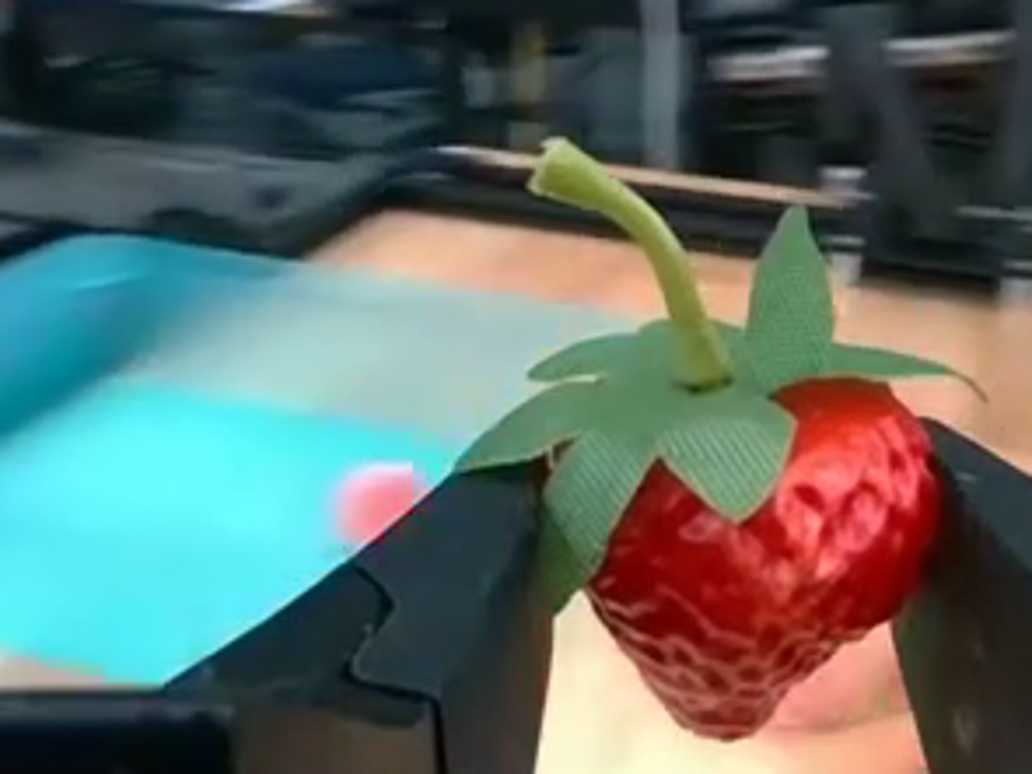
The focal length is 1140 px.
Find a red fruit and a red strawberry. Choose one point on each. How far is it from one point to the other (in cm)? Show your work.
Red fruit: at (729, 597), depth: about 8.5 cm
Red strawberry: at (743, 492), depth: about 8.5 cm
Difference in the image plane: about 0.8 cm
Depth difference = 8.5 - 8.5 = 0.0 cm
Distance = sqrt(difference in the image plane^2 + depth difference^2) = sqrt(0.8^2 + 0.0^2) = 0.8 cm
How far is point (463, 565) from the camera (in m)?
0.08
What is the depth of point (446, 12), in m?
1.16
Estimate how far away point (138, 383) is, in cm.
50.9
